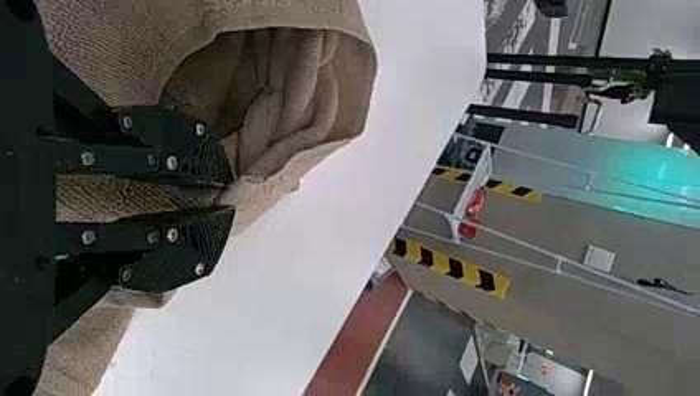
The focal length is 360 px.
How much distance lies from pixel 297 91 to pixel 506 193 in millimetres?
2237

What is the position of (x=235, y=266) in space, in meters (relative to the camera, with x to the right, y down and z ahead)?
(-0.115, 0.067, 0.344)

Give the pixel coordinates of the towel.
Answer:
[273, 81]

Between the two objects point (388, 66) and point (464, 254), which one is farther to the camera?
point (464, 254)

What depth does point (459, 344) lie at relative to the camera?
5367 mm

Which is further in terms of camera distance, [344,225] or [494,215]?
[494,215]

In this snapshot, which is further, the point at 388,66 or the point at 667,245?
the point at 667,245

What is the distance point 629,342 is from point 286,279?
1.956 m

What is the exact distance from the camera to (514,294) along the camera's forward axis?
1932 mm

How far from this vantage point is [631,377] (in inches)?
78.41

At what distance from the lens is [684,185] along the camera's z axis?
1936mm

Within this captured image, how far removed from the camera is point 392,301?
2.817 m

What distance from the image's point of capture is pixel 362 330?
2522 mm

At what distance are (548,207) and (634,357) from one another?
85.3 centimetres

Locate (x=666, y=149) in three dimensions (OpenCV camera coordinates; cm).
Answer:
(182.5, -27.7, 208.6)

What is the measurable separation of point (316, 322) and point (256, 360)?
9.7cm

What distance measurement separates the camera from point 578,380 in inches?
433.98

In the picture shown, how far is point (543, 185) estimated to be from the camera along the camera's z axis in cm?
220.5
